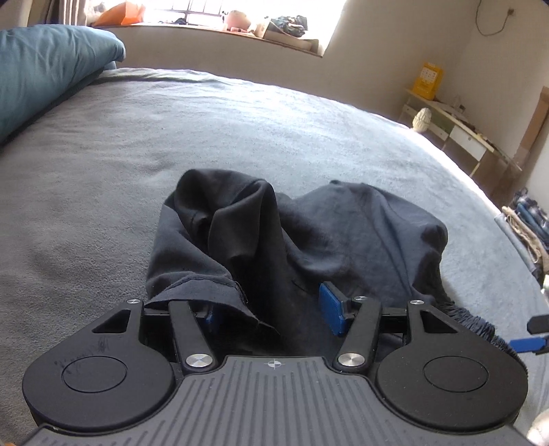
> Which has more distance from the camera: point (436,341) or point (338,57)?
Point (338,57).
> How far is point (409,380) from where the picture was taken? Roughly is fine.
Roughly 5 cm.
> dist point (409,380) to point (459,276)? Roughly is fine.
Roughly 34 cm.
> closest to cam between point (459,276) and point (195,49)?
Point (459,276).
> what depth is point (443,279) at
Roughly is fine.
Roughly 28 cm.
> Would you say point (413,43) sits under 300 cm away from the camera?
Yes.
